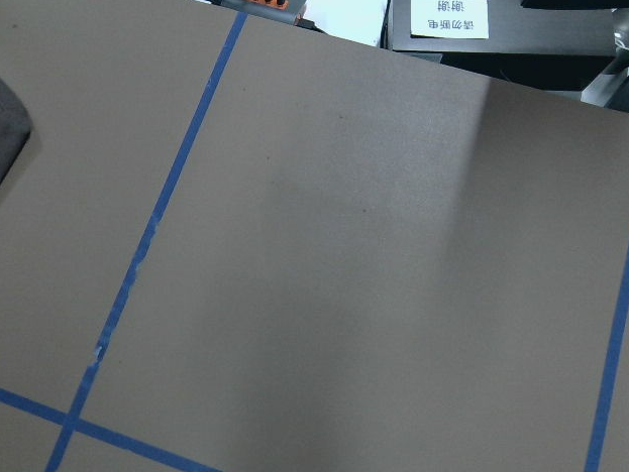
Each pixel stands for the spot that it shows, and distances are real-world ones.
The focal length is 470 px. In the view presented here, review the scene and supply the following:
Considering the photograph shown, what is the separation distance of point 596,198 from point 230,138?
0.33 metres

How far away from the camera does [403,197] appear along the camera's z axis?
16.27 inches

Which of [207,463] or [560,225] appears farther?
[560,225]

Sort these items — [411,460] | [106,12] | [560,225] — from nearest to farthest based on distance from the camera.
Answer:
1. [411,460]
2. [560,225]
3. [106,12]

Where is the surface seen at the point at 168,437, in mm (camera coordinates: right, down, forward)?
(-118, 162, 375)

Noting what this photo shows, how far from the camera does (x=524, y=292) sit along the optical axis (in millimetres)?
391

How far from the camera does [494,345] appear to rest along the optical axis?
0.38 meters

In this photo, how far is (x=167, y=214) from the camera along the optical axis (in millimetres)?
418

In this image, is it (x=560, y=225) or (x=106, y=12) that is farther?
(x=106, y=12)

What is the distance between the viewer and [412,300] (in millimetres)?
393

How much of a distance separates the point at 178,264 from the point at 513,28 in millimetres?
414

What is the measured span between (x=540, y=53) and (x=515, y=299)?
0.27 metres

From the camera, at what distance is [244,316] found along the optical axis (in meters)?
0.40

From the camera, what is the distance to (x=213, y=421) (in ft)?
1.24

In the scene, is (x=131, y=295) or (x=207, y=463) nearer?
(x=207, y=463)

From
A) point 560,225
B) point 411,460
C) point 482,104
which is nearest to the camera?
point 411,460

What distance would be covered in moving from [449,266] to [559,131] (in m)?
0.16

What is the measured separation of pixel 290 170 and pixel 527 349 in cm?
25.1

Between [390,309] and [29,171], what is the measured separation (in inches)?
13.84

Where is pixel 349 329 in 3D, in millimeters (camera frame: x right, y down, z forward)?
(29, 78, 389)

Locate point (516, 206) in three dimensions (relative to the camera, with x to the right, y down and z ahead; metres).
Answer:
(0.176, -0.026, 0.408)

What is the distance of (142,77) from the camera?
17.69 inches

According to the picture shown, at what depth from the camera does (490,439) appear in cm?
36.6
